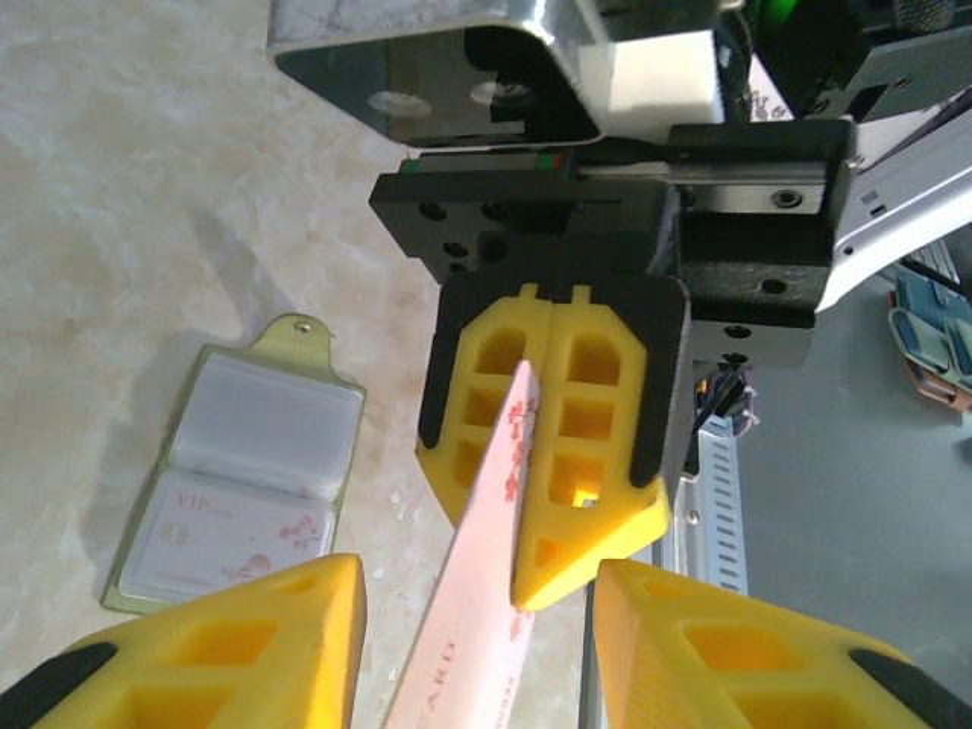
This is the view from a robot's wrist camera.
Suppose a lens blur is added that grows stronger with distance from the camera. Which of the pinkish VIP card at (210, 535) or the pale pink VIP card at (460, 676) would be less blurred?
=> The pale pink VIP card
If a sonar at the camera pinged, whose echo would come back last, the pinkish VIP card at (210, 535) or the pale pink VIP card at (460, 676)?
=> The pinkish VIP card
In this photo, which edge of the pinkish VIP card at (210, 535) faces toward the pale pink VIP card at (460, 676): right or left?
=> Right
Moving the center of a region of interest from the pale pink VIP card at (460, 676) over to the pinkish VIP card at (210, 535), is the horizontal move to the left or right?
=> Left
